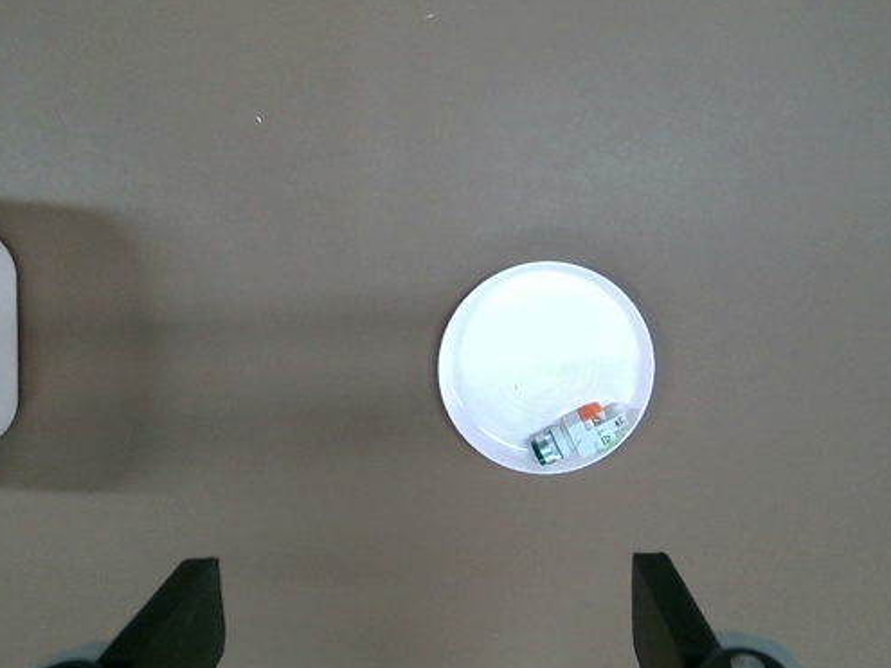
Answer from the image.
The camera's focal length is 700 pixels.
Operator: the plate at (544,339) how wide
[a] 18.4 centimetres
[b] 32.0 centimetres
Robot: [a]
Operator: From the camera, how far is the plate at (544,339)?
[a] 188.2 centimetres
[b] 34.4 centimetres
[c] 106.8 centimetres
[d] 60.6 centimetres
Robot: [d]
